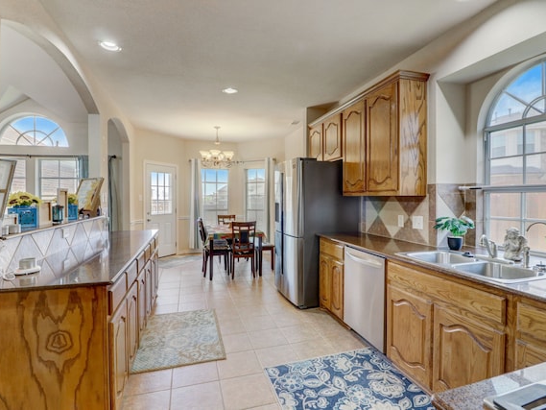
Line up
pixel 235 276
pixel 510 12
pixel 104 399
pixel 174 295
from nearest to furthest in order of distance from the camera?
pixel 104 399, pixel 510 12, pixel 174 295, pixel 235 276

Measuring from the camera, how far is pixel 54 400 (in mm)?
1522

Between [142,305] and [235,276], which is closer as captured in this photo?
[142,305]

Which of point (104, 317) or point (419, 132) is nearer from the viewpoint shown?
point (104, 317)

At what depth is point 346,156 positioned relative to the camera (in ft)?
11.1

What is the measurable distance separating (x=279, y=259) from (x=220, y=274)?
5.19ft

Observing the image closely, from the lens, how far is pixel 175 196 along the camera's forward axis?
22.5ft

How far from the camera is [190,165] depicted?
6979 mm

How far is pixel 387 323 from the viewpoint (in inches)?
90.6

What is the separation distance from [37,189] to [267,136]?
431 centimetres

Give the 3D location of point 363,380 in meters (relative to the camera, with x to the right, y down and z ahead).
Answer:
(0.65, 1.27, 2.11)

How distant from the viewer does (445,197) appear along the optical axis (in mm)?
2517

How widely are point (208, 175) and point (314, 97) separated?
12.6ft

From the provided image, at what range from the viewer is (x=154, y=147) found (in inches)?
248

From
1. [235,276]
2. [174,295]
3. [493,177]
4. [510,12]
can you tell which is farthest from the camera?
[235,276]

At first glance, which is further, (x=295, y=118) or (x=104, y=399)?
(x=295, y=118)

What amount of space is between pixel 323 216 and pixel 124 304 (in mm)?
2320

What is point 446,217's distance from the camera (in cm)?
238

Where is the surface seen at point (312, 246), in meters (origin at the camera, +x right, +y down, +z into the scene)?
(0.47, 0.49, 3.49)

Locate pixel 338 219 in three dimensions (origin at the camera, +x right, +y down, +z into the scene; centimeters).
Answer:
(81, 18, 362)

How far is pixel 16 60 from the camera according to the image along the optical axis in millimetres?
2820

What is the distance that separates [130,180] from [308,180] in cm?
356

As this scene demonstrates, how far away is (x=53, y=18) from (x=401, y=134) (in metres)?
2.91
